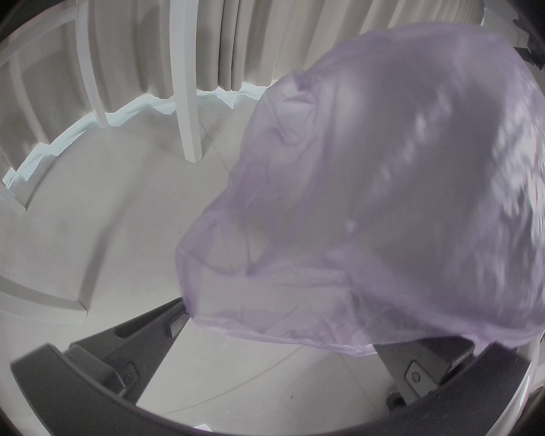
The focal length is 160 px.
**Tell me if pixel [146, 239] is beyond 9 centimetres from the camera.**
Yep.

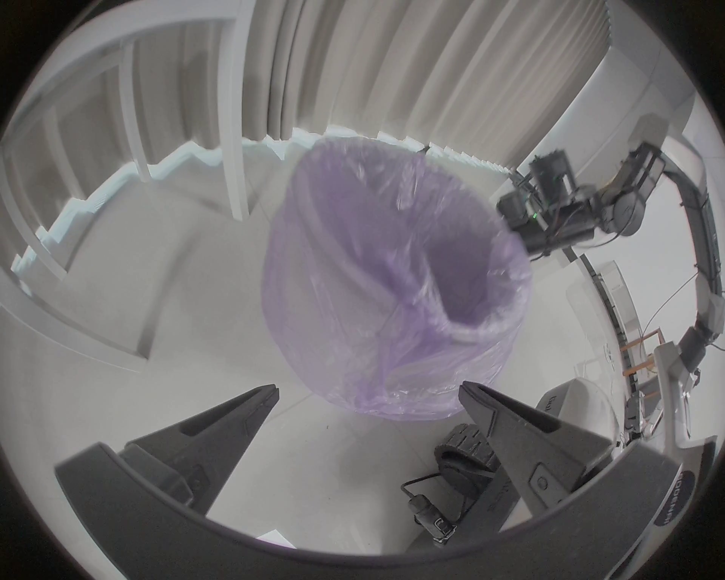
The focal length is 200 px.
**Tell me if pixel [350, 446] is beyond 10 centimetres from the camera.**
Yep.

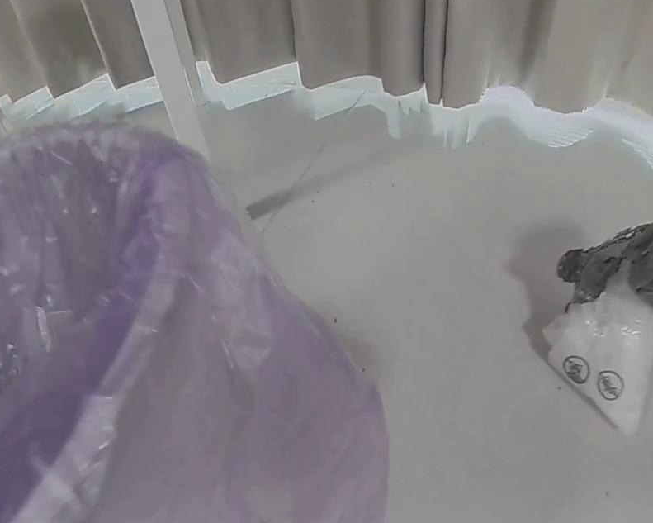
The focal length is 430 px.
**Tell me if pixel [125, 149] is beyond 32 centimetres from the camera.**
Nope.

